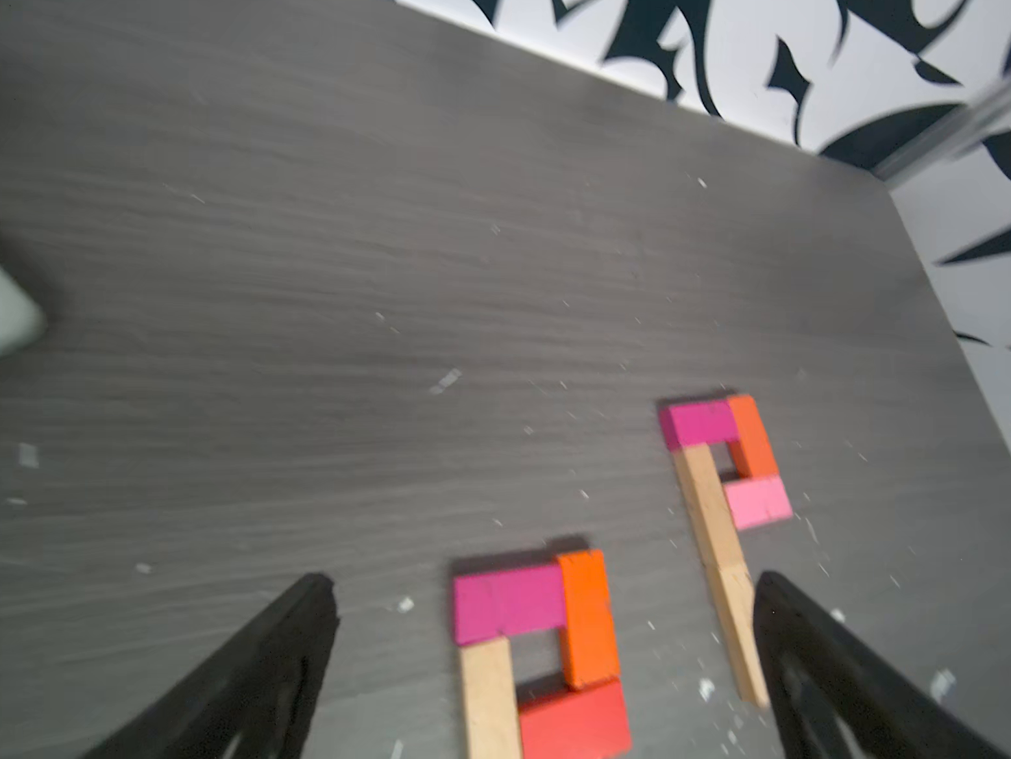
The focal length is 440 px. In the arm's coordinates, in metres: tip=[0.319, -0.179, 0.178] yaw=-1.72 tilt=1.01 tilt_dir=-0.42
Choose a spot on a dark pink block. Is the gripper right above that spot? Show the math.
Dark pink block: at (700, 422)
Going straight down, the gripper lands at: (414, 601)
Error right in the picture ≈ 0.195 m
Error up in the picture ≈ 0.111 m
Picture right, in the arm's axes = (cos(yaw), sin(yaw)) = (cos(-1.72), sin(-1.72)) = (-0.149, -0.989)
Picture up, in the arm's axes = (-sin(yaw), cos(yaw)) = (0.989, -0.149)
Move = error right × picture right + error up × picture up = 0.195 × (-0.149, -0.989) + 0.111 × (0.989, -0.149) = (0.081, -0.209) m
Goal = tip + move = (0.319, -0.179) + (0.081, -0.209) = (0.400, -0.388) m
Distance to move = √(0.081² + (-0.209)²) = 0.224 m
Lined up (within 0.02 m)? 0.224 ≥ 0.02, so no
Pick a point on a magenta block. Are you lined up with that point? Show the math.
Magenta block: at (505, 603)
Going straight down, the gripper lands at: (414, 601)
Error right in the picture ≈ 0.045 m
Error up in the picture ≈ 0.000 m
Picture right, in the arm's axes = (cos(yaw), sin(yaw)) = (cos(-1.72), sin(-1.72)) = (-0.149, -0.989)
Picture up, in the arm's axes = (-sin(yaw), cos(yaw)) = (0.989, -0.149)
Move = error right × picture right + error up × picture up = 0.045 × (-0.149, -0.989) + 0.000 × (0.989, -0.149) = (-0.007, -0.045) m
Goal = tip + move = (0.319, -0.179) + (-0.007, -0.045) = (0.312, -0.224) m
Distance to move = √((-0.007)² + (-0.045)²) = 0.046 m
Lined up (within 0.02 m)? 0.046 ≥ 0.02, so no
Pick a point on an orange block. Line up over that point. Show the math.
Orange block: at (588, 635)
Going straight down, the gripper lands at: (414, 601)
Error right in the picture ≈ 0.093 m
Error up in the picture ≈ -0.015 m
Picture right, in the arm's axes = (cos(yaw), sin(yaw)) = (cos(-1.72), sin(-1.72)) = (-0.149, -0.989)
Picture up, in the arm's axes = (-sin(yaw), cos(yaw)) = (0.989, -0.149)
Move = error right × picture right + error up × picture up = 0.093 × (-0.149, -0.989) + (-0.015) × (0.989, -0.149) = (-0.029, -0.090) m
Goal = tip + move = (0.319, -0.179) + (-0.029, -0.090) = (0.290, -0.269) m
Distance to move = √((-0.029)² + (-0.090)²) = 0.095 m
Lined up before moving (within 0.02 m)? 0.095 ≥ 0.02, so no
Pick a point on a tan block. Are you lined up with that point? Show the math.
Tan block: at (492, 728)
Going straight down, the gripper lands at: (414, 601)
Error right in the picture ≈ 0.040 m
Error up in the picture ≈ -0.050 m
Picture right, in the arm's axes = (cos(yaw), sin(yaw)) = (cos(-1.72), sin(-1.72)) = (-0.149, -0.989)
Picture up, in the arm's axes = (-sin(yaw), cos(yaw)) = (0.989, -0.149)
Move = error right × picture right + error up × picture up = 0.040 × (-0.149, -0.989) + (-0.050) × (0.989, -0.149) = (-0.055, -0.032) m
Goal = tip + move = (0.319, -0.179) + (-0.055, -0.032) = (0.264, -0.211) m
Distance to move = √((-0.055)² + (-0.032)²) = 0.064 m
Lined up (within 0.02 m)? 0.064 ≥ 0.02, so no
